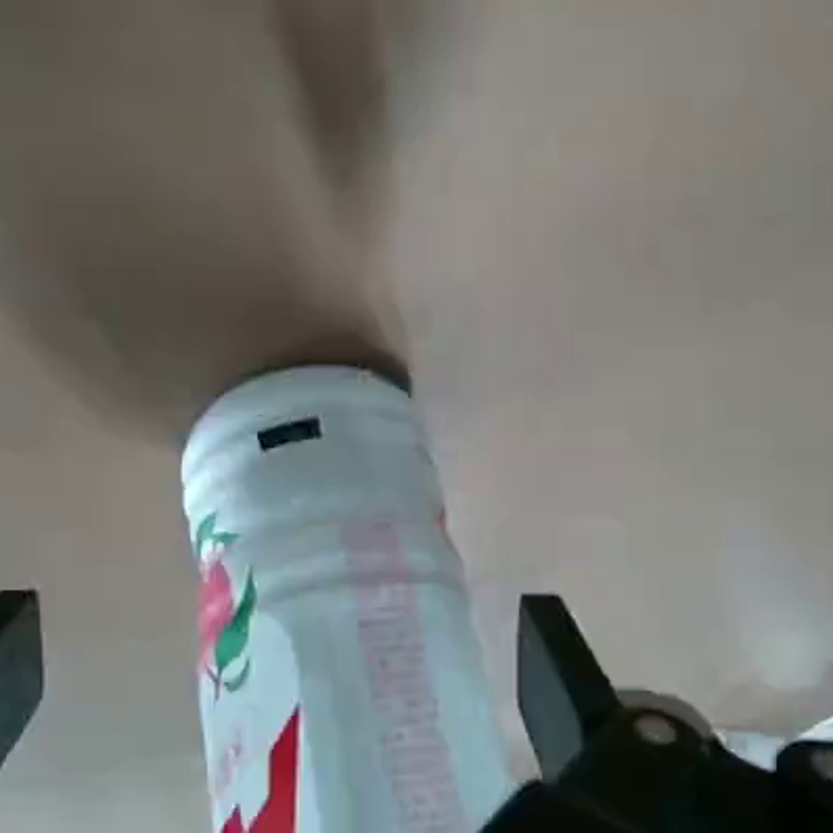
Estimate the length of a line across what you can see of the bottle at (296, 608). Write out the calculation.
Physical size ≈ 5.8 cm
Edges: (200, 619), (464, 591)
Apparent size = √((464 - 200)² + (619 - 591)²) = 265 px
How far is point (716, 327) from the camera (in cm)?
21.6
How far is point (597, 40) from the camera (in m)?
0.138
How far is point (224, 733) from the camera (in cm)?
16.0
